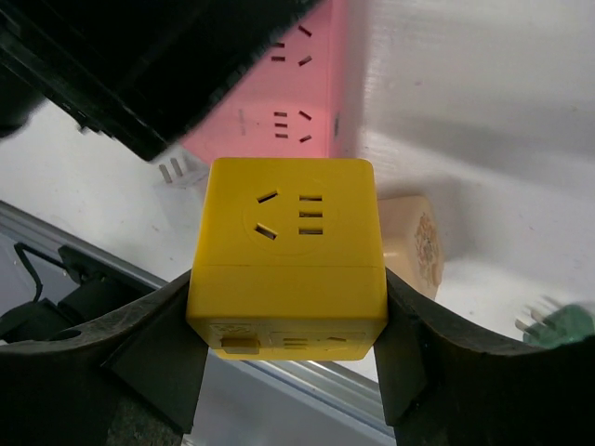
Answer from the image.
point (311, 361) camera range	0.389 meters
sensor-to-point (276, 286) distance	0.104 meters
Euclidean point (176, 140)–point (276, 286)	0.059 meters
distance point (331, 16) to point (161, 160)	0.211 meters
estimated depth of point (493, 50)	0.171 meters
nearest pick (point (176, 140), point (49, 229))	point (176, 140)
